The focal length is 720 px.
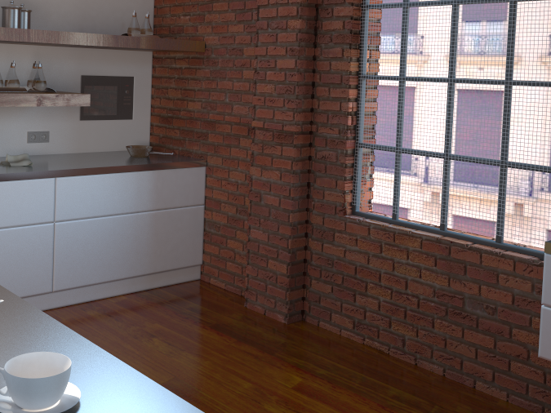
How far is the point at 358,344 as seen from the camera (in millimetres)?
4235

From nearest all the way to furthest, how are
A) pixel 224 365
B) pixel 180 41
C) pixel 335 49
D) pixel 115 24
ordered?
pixel 224 365 < pixel 335 49 < pixel 180 41 < pixel 115 24

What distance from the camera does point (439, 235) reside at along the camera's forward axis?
3.86 m

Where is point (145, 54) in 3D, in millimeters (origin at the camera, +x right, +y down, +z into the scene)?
(-1002, -1171, 5414)

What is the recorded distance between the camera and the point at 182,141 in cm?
528

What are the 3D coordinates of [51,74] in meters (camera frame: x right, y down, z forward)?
(-1.58, -0.92, 4.90)

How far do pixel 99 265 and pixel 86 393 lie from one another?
11.0 ft

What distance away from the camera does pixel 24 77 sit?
15.6 feet

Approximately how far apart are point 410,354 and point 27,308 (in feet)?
8.69

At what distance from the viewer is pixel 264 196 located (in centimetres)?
450

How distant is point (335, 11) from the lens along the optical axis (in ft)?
13.5

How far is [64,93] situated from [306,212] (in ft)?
5.50

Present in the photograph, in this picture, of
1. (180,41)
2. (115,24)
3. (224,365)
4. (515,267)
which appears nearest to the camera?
(515,267)

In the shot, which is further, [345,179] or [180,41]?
[180,41]

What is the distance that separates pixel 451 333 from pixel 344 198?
0.92 meters

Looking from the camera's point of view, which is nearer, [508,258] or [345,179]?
[508,258]

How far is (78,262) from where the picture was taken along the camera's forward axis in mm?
4516

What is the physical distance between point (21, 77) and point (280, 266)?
2.17 m

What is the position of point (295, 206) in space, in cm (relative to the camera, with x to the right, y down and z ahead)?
(11, 0, 435)

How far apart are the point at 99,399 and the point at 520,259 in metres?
2.61

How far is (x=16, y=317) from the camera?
5.65ft

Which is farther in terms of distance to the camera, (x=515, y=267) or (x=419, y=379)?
(x=419, y=379)

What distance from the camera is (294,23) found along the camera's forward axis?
417 centimetres
